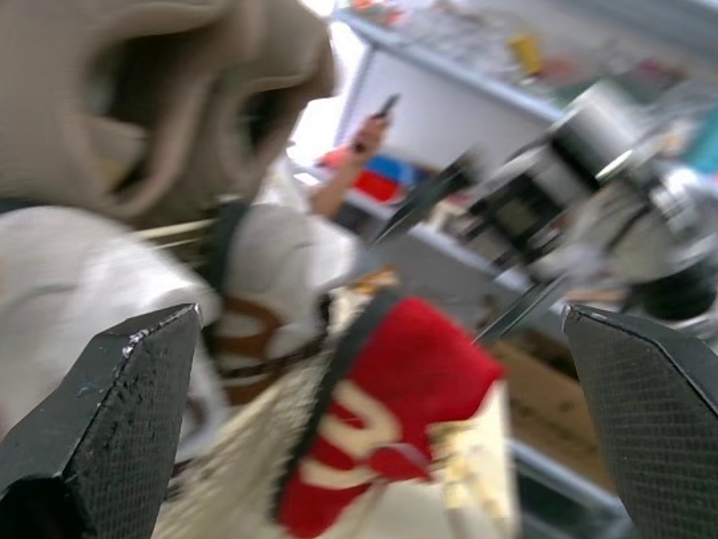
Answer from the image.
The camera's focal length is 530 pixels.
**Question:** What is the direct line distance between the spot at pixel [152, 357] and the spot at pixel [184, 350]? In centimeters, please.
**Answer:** About 1.6 cm.

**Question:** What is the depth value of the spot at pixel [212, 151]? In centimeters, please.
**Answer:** About 24.2 cm.

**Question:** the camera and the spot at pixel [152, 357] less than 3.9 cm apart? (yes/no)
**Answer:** No.

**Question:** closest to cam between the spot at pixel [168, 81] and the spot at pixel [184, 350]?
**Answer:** The spot at pixel [184, 350].

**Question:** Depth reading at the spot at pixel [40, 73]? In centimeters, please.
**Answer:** About 13.9 cm.

